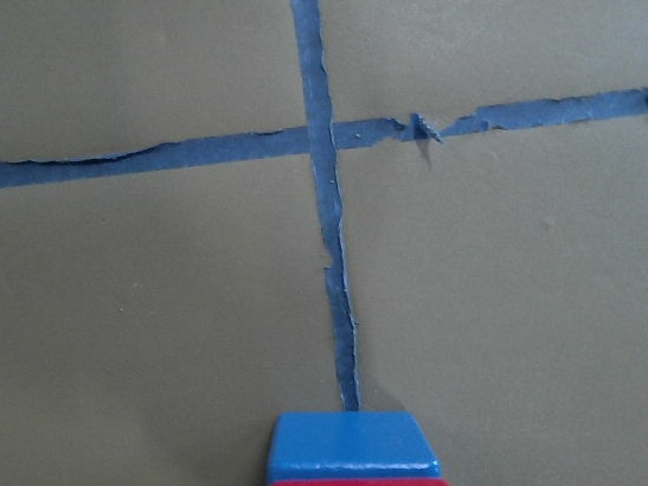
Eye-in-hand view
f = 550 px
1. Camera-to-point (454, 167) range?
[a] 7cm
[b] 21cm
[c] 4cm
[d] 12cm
b
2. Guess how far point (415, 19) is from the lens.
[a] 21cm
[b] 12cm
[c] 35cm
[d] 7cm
a
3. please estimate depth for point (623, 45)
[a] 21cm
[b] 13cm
a
